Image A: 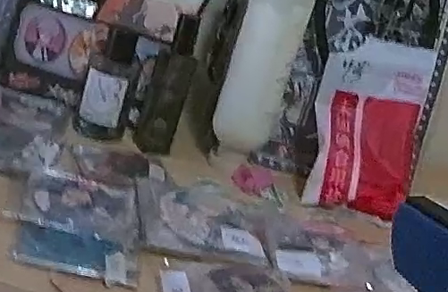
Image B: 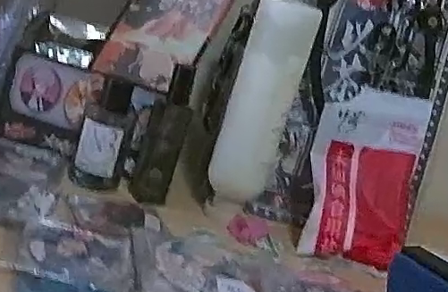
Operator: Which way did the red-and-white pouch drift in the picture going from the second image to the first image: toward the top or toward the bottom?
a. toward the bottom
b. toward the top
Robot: b.
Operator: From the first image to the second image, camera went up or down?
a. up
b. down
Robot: a.
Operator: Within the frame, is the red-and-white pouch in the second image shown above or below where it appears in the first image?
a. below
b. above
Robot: a.
